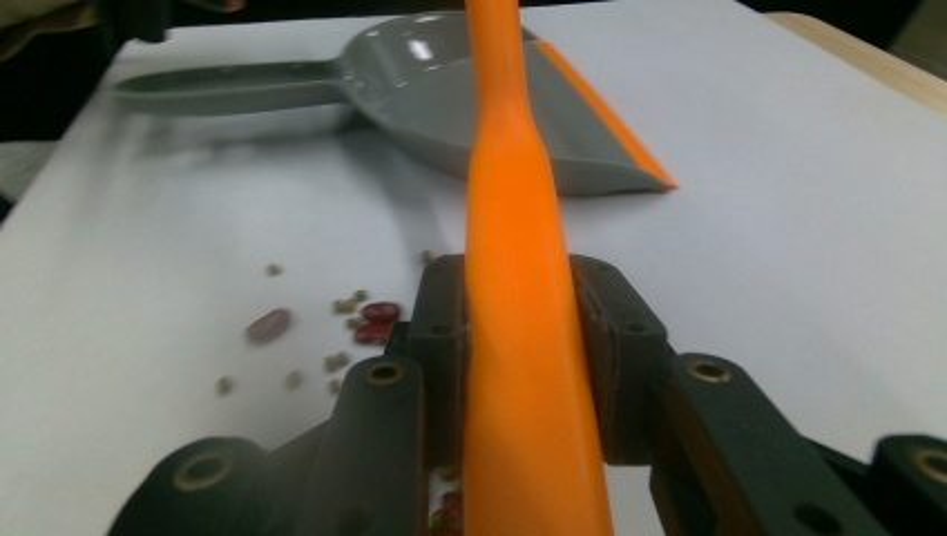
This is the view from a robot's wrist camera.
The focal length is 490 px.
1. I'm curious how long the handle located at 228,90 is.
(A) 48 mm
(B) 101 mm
(B)
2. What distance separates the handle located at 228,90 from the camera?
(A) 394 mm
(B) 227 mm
(B)
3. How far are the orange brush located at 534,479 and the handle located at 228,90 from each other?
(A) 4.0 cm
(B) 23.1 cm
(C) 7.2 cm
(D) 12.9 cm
(B)
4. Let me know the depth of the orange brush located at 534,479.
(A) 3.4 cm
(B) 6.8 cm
(B)
